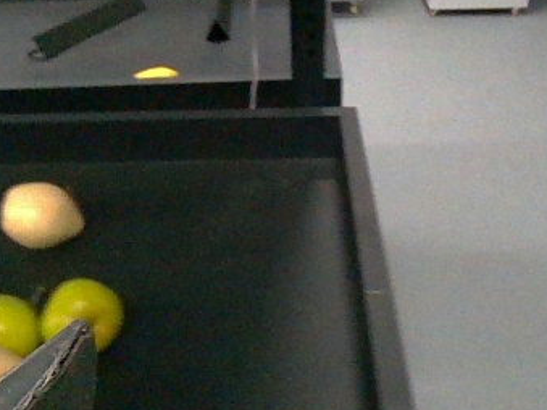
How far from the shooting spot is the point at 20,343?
0.596 m

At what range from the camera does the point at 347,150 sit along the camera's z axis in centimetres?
83.1

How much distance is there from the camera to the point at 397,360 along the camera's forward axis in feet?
1.819

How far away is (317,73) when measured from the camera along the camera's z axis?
88.1cm

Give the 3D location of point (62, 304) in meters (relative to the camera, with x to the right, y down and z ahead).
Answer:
(-0.197, 0.093, 0.610)

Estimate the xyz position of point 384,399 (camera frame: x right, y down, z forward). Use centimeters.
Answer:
(9.1, 15.9, 52.2)

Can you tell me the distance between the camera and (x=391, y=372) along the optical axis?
1.786 ft

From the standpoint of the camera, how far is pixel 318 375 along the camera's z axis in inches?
23.85

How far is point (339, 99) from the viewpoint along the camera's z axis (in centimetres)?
89.9

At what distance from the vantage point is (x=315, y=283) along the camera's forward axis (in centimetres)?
71.4

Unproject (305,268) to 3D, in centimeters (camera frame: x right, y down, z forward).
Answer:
(3.7, 7.3, 73.4)

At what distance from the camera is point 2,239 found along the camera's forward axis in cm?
79.5
